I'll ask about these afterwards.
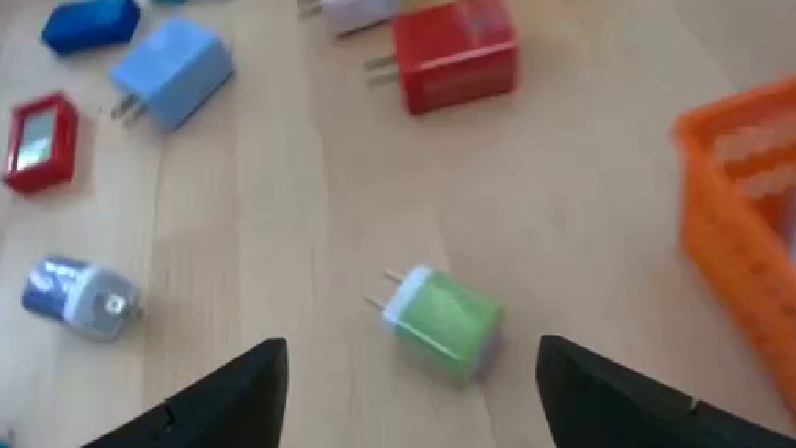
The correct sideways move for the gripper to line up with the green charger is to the right.
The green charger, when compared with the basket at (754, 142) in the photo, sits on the left.
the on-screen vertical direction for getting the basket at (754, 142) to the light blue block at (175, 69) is up
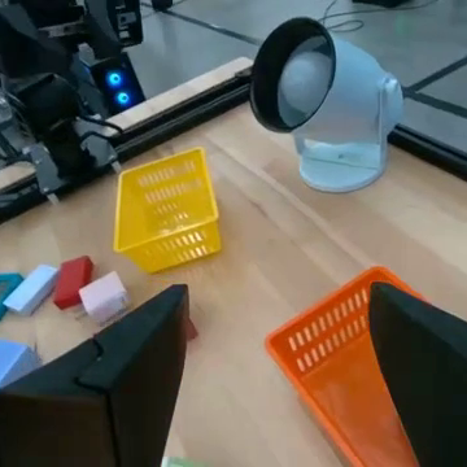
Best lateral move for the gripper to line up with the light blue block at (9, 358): left.
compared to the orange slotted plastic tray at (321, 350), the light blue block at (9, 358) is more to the left in this shot.
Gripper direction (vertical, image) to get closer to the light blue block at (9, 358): down.
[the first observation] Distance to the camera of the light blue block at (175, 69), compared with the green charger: farther.
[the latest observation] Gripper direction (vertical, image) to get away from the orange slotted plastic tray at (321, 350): up.
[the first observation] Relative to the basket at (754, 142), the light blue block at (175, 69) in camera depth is farther.
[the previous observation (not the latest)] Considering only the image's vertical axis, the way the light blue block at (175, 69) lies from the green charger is up.
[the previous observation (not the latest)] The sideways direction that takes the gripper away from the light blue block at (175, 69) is right.
